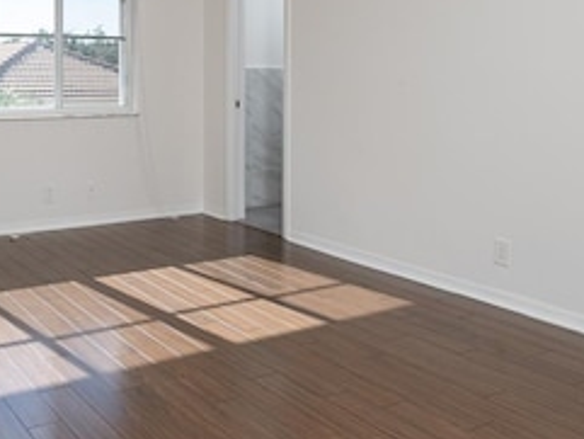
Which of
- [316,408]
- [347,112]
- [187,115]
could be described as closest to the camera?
[316,408]

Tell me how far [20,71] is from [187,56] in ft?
4.95

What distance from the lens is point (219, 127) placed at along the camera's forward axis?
19.4 feet

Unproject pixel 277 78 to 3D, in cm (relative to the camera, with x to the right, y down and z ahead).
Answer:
(-15, -130, 648)

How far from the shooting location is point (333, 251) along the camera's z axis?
5.06m

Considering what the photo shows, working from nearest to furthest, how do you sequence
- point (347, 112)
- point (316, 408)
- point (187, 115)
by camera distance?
point (316, 408) → point (347, 112) → point (187, 115)

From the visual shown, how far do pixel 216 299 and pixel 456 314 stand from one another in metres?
1.21

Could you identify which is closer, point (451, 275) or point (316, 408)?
point (316, 408)

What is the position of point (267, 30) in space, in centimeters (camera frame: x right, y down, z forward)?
(-22, -170, 627)

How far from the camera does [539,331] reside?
384 centimetres

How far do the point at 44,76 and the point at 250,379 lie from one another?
3.22m

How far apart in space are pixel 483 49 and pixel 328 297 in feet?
5.18

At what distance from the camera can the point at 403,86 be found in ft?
14.6

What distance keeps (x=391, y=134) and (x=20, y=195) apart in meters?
2.70

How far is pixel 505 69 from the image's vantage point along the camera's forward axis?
13.0 feet

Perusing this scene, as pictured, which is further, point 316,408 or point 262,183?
point 262,183

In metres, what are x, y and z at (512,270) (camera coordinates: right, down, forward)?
(1.08, 0.22, 4.10)

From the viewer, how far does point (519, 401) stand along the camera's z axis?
120 inches

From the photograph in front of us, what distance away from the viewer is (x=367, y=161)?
475cm

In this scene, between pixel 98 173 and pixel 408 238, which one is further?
pixel 98 173

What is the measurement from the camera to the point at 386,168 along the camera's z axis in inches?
183

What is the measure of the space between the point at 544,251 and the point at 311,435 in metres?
1.86

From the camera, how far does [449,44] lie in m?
4.17
